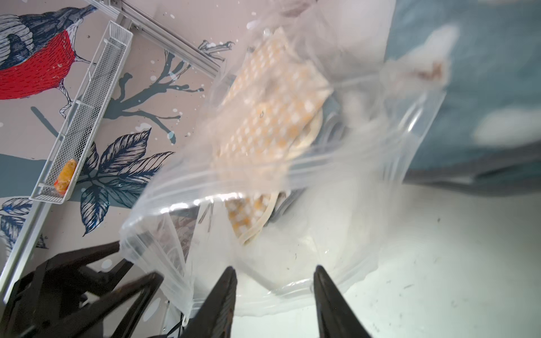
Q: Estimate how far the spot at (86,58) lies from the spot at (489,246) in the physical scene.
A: ~88.5 cm
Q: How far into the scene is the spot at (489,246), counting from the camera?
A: ~15.5 cm
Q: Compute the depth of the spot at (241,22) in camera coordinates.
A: ~58.1 cm
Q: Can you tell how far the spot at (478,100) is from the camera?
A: ~12.7 cm
